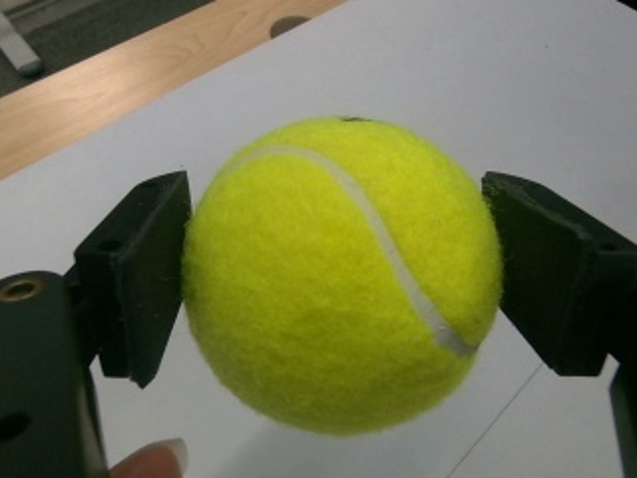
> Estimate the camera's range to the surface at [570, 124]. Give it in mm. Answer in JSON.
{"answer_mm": 328}
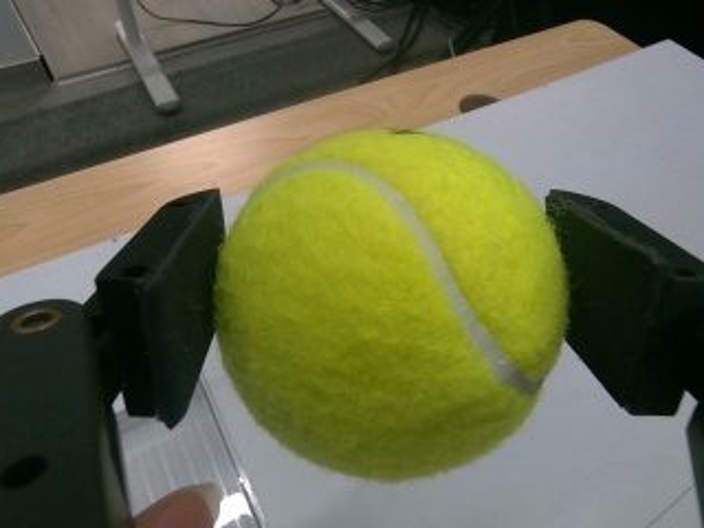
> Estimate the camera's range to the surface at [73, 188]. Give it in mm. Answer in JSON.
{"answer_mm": 366}
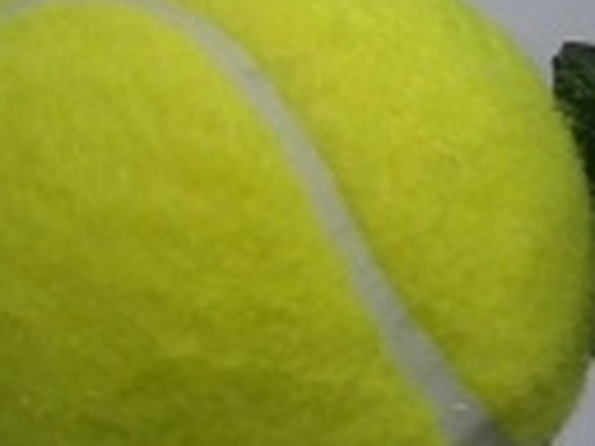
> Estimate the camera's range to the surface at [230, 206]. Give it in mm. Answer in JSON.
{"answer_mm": 77}
